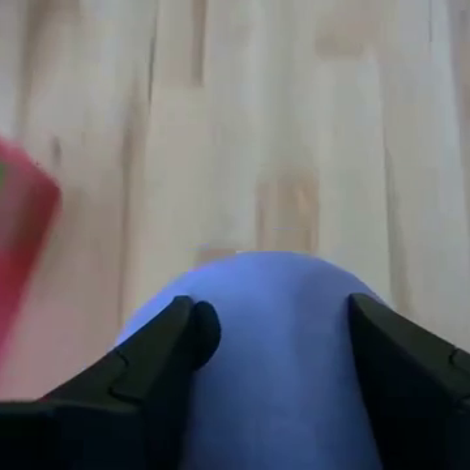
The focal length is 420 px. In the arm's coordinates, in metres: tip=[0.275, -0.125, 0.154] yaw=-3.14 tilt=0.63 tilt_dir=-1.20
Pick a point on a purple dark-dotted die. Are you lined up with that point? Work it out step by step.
Purple dark-dotted die: pixel (268, 391)
Where the gripper would land if it went straight down: (272, 312)
Gap right in the picture ≈ 0.003 m
Gap up in the picture ≈ -0.017 m
Picture right, in the arm's axes = (cos(yaw), sin(yaw)) = (cos(-3.14), sin(-3.14)) = (-1.000, -0.002)
Picture up, in the arm's axes = (-sin(yaw), cos(yaw)) = (0.002, -1.000)
Move = gap right × picture right + gap up × picture up = 0.003 × (-1.000, -0.002) + (-0.017) × (0.002, -1.000) = (-0.003, 0.017) m
Goal = tip + move = (0.275, -0.125) + (-0.003, 0.017) = (0.272, -0.108) m
Distance to move = √((-0.003)² + 0.017²) = 0.017 m
Lined up (within 0.02 m)? 0.017 < 0.02, so yes
